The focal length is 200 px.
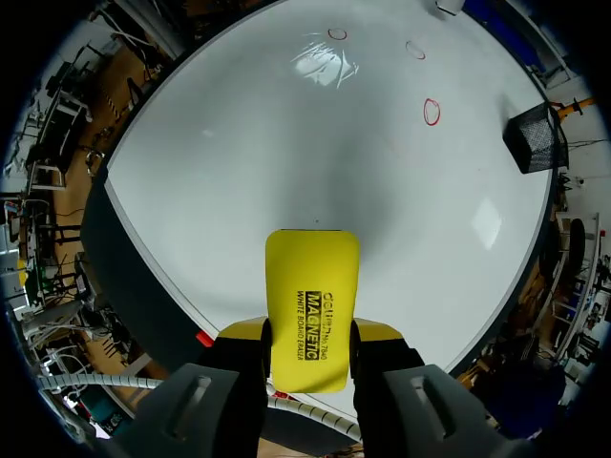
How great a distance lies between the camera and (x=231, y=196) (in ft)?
0.586

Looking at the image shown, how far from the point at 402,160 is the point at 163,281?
0.959 ft

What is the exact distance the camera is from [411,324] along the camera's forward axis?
0.181 metres

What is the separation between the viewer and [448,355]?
0.183 m

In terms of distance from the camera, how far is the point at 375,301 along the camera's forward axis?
181 mm

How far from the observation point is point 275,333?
92 mm

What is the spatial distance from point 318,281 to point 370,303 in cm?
11.2

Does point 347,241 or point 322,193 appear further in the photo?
point 322,193

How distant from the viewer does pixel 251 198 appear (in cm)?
17.8

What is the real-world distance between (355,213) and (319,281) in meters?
0.099

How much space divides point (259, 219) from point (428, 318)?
0.206 meters

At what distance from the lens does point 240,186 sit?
17.8 cm

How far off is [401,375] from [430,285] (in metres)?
0.159

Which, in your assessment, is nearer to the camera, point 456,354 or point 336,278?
point 336,278

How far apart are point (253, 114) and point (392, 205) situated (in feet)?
0.539

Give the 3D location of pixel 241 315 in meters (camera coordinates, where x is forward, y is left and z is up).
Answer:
(0.185, 0.071, -0.083)

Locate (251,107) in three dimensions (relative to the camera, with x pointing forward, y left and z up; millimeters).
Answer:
(173, 61, 131)

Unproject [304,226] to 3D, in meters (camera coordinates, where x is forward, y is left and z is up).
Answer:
(0.179, 0.006, 0.006)

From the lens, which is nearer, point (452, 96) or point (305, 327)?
point (305, 327)

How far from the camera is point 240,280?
0.183 meters

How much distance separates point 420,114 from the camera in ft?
0.549
